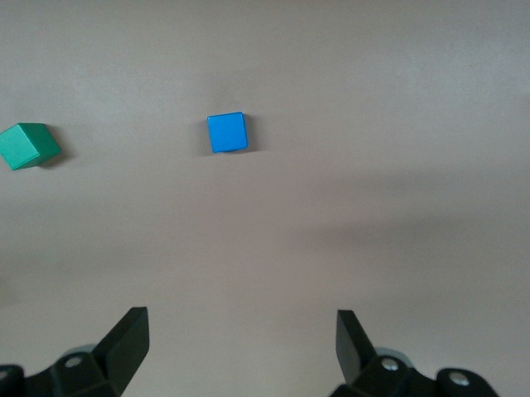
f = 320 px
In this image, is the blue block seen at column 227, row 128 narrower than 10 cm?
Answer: Yes
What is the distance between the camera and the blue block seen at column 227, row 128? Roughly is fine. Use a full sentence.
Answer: The blue block seen at column 227, row 128 has a depth from the camera of 43 cm.
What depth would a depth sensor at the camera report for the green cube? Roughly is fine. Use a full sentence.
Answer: The depth of the green cube is 43 cm.
